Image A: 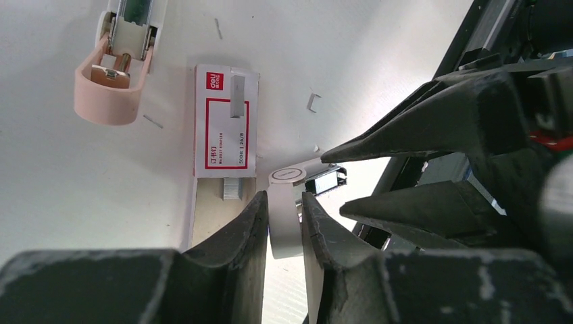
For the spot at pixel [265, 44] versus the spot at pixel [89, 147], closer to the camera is the spot at pixel [89, 147].
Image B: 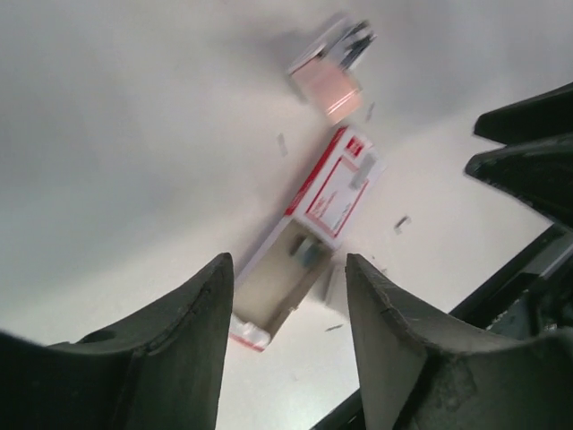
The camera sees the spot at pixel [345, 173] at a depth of 230 mm.
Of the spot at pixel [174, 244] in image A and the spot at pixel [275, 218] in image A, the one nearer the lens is the spot at pixel [275, 218] in image A.
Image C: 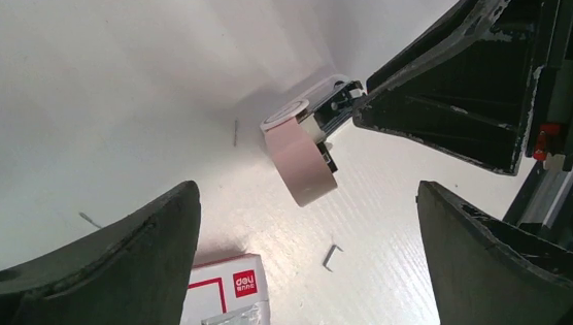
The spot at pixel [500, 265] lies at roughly 82 mm from the camera.
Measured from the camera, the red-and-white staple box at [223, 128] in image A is 178 mm away.
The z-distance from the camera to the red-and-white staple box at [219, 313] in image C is 185 mm.
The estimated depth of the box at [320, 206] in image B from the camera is 222 mm.
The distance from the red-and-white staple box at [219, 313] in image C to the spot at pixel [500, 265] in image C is 130 mm.
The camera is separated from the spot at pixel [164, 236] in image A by 183 mm.
